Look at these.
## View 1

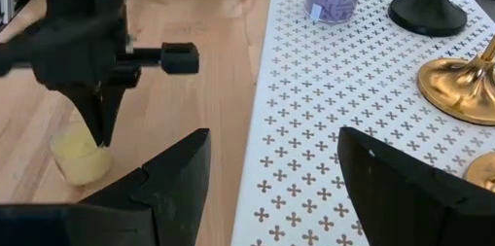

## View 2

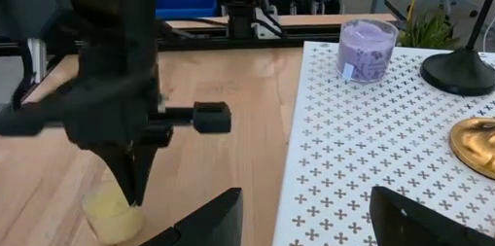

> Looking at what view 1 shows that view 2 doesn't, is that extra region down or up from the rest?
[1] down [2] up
1
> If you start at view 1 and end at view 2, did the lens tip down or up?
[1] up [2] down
1
